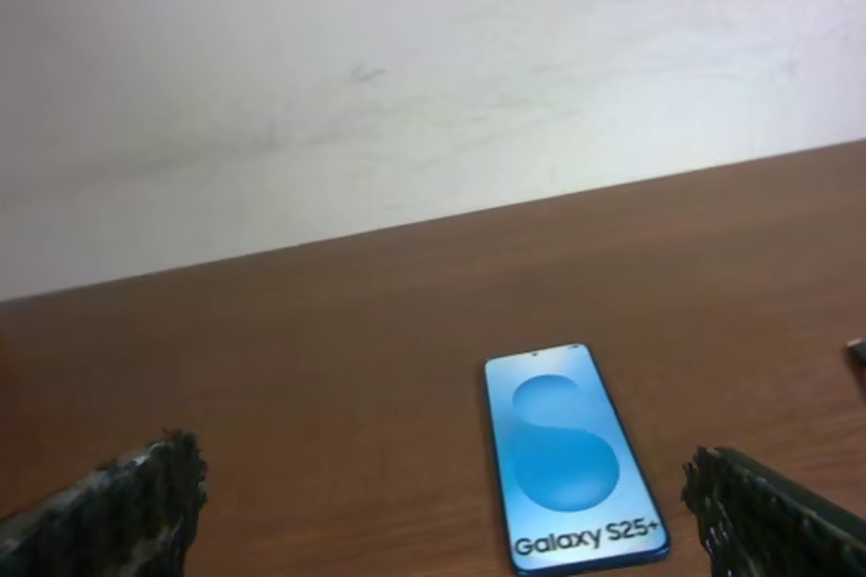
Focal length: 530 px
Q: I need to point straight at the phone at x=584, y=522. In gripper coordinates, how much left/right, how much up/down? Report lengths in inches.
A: right: 2.5 inches / down: 5.8 inches
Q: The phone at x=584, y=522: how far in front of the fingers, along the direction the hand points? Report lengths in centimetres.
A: 11.0 centimetres
